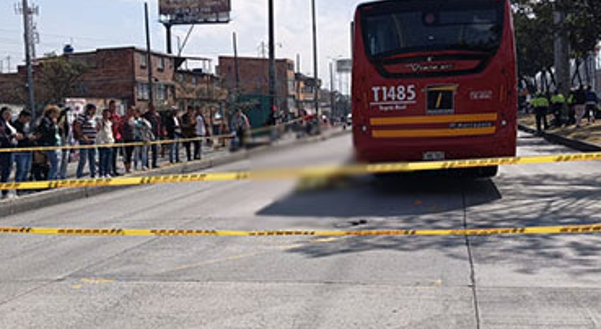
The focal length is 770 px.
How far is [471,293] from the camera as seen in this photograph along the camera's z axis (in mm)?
5625

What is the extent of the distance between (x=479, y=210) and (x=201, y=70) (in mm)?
63556

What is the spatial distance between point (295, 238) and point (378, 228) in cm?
100

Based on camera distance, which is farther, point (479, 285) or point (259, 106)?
point (259, 106)

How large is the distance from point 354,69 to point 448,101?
2543 mm

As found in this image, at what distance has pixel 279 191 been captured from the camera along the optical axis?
356 centimetres

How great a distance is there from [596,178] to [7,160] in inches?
421

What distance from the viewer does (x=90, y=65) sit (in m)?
56.7

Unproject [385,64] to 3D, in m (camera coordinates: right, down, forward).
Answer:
(1.06, -1.25, 9.65)

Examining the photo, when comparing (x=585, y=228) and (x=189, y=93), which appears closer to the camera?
(x=585, y=228)

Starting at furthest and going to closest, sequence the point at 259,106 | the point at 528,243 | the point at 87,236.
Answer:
the point at 259,106 → the point at 87,236 → the point at 528,243

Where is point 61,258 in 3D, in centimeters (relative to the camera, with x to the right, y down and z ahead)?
(-240, 94, 775)

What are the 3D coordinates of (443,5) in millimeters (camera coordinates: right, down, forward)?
(1866, -2066, 10100)

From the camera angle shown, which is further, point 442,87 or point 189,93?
point 189,93

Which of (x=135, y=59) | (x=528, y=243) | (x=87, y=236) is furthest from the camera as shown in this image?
(x=135, y=59)

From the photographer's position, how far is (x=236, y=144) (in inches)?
118

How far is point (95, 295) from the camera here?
19.6 ft

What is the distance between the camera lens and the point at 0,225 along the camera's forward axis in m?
11.2

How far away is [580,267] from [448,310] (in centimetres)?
179

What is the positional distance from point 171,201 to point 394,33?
485cm

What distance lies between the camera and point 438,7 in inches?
396

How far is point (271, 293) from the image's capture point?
5.80m

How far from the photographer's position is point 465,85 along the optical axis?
8.35 m
